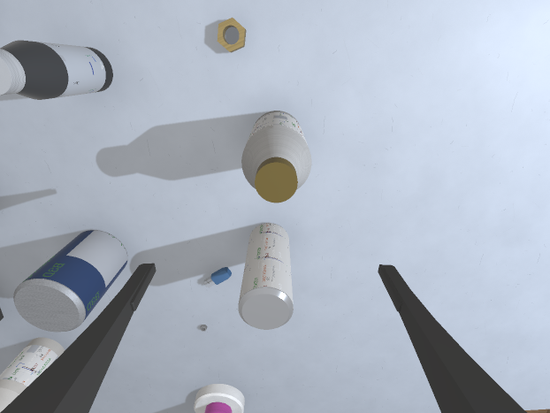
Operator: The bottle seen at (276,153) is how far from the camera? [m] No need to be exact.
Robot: about 0.22 m
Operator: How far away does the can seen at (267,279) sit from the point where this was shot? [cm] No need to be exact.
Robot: about 29 cm
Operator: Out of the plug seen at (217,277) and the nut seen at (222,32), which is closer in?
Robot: the nut
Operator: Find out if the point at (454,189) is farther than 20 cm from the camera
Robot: yep
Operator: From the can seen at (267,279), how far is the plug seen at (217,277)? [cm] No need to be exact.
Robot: about 15 cm
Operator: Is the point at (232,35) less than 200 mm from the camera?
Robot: nope
